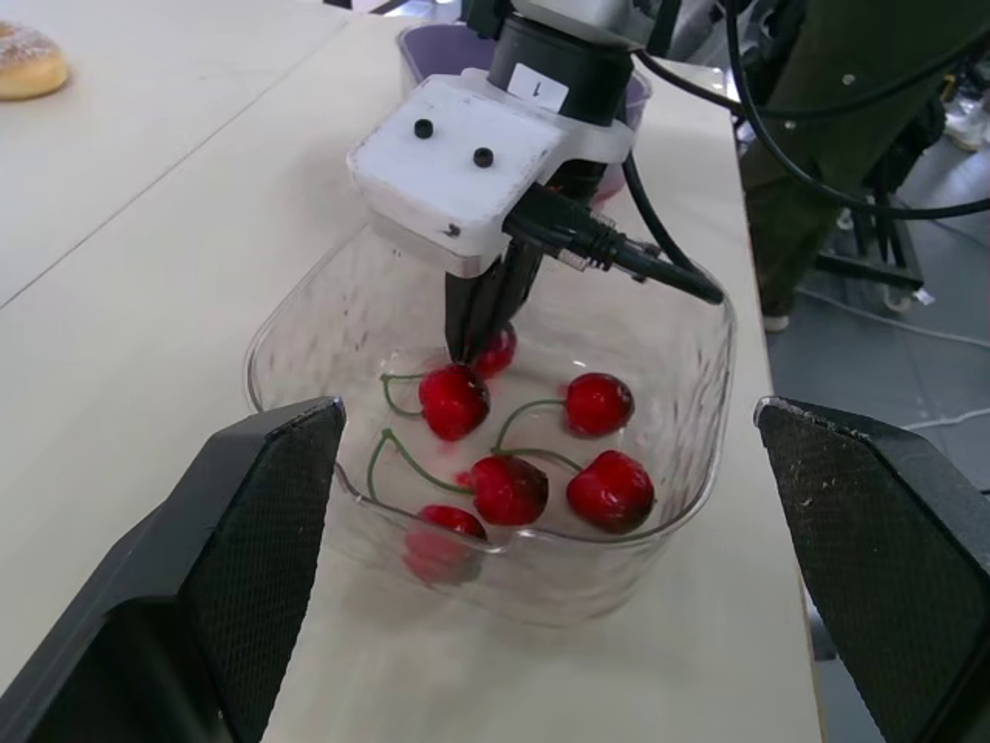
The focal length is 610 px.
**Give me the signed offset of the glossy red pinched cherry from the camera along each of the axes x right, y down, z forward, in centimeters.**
(4.2, 4.6, 22.7)

